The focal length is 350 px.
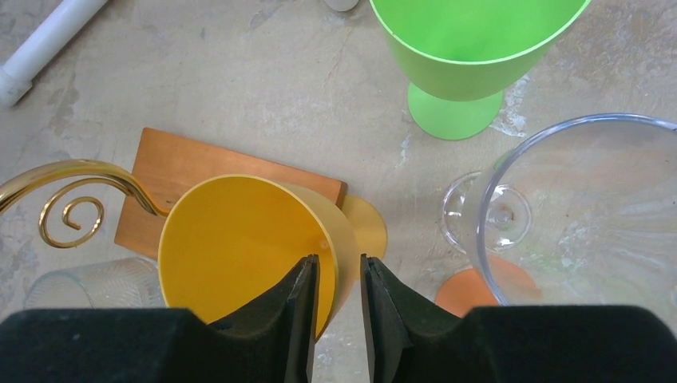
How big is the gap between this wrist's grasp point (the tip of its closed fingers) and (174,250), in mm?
77

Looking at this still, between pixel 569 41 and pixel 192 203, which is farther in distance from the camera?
pixel 569 41

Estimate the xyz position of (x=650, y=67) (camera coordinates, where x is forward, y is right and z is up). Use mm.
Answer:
(249, 221, 93)

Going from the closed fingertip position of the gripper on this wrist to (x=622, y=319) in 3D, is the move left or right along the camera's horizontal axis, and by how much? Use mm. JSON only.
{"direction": "right", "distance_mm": 29}

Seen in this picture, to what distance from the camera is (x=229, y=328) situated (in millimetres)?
38

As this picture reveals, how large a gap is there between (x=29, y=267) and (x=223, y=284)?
0.372m

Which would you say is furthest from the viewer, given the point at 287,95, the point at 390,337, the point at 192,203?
the point at 287,95

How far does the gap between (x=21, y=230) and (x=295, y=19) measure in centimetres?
39.8

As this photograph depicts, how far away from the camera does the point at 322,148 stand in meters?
0.310

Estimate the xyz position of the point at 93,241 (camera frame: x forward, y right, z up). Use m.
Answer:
(0.373, -0.274, -0.049)

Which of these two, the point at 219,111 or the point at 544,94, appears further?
the point at 219,111

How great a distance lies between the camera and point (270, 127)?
324 mm

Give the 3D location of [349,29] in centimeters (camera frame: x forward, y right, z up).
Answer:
(30.8, 0.4, 14.8)

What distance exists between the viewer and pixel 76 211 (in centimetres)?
38.0

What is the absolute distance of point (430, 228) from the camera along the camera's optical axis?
0.284m

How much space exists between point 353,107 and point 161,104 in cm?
20.4

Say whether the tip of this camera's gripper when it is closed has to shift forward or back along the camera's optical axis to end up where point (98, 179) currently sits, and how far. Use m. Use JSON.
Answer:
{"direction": "forward", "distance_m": 0.047}

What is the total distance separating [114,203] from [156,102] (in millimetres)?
117

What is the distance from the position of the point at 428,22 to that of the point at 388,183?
5.24 inches

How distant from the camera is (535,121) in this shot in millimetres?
267

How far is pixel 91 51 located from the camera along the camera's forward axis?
1.256ft

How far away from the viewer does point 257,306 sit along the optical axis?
0.087 m

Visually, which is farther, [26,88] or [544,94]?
[26,88]

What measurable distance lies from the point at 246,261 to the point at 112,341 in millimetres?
174

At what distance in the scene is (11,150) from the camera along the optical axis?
1.340 ft

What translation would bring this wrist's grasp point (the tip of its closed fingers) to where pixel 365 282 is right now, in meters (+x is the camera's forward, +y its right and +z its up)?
(-0.017, 0.010, -0.007)

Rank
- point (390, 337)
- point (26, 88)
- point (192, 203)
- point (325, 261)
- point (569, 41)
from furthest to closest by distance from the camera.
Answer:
point (26, 88), point (569, 41), point (325, 261), point (192, 203), point (390, 337)
